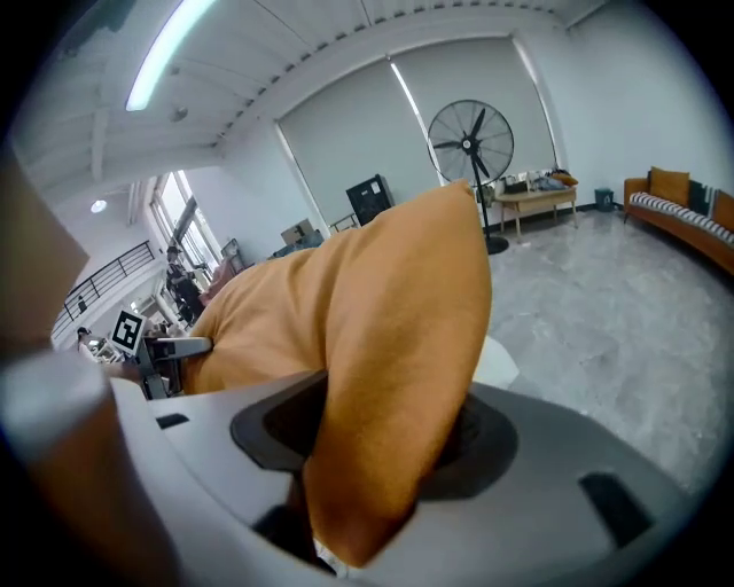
Okay, pixel (258, 165) versus pixel (422, 137): which one's closer to the camera? Answer: Of pixel (258, 165) and pixel (422, 137), nearest the camera position is pixel (422, 137).
Okay, pixel (494, 227) versus pixel (381, 177): which one's closer to the camera? Answer: Of pixel (494, 227) and pixel (381, 177), nearest the camera position is pixel (381, 177).
please estimate depth for pixel (421, 190)
A rough figure will do. Answer: The z-distance from the camera to pixel (421, 190) is 205 centimetres.
Not the pixel distance, the real one: how far is pixel (374, 145) from pixel (422, 137)? A rough figure will do. Answer: Straight-line distance, pixel (374, 145) to pixel (422, 137): 61 centimetres.
